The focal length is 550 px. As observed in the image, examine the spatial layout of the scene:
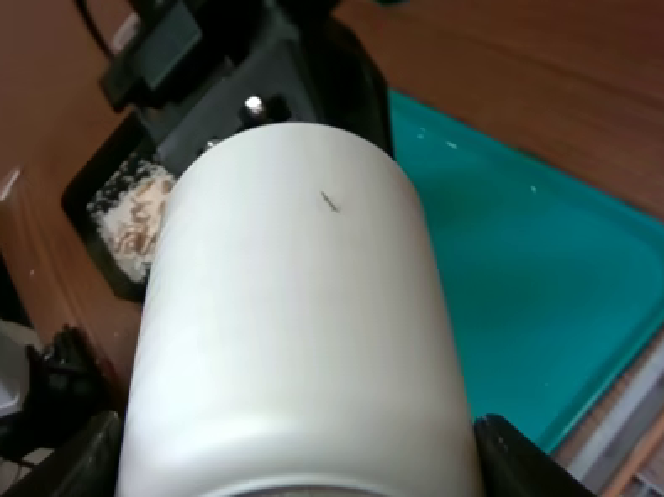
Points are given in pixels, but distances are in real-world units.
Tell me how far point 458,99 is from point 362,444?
1.796ft

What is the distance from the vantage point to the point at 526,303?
45.6cm

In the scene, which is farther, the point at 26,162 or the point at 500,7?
the point at 26,162

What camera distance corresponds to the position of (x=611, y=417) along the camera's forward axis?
1.019ft

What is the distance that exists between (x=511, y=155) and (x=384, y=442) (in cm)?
47.0

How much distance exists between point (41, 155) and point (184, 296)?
984 mm

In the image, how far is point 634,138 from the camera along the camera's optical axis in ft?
1.564

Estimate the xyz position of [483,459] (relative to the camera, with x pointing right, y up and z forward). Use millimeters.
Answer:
(25, -35, 92)

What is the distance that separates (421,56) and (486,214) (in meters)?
0.224

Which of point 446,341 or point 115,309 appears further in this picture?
point 115,309

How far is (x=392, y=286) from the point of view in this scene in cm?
9.7

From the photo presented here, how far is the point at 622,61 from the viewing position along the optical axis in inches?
20.12

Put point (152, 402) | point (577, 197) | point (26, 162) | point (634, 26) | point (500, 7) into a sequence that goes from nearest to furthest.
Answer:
point (152, 402), point (577, 197), point (634, 26), point (500, 7), point (26, 162)

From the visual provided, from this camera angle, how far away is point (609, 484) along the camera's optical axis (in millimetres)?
362

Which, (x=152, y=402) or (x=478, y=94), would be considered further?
(x=478, y=94)

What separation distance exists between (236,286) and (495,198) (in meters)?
0.450

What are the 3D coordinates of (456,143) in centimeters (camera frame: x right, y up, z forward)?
(12.2, 10.4, 54.8)

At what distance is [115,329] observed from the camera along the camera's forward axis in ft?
2.179

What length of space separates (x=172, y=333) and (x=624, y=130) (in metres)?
0.495

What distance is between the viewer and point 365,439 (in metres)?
0.075

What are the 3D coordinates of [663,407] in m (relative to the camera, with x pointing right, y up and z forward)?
(0.210, -0.101, 0.358)

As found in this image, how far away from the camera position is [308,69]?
16.0 centimetres

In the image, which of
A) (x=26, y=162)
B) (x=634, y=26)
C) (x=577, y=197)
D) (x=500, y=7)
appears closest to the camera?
(x=577, y=197)
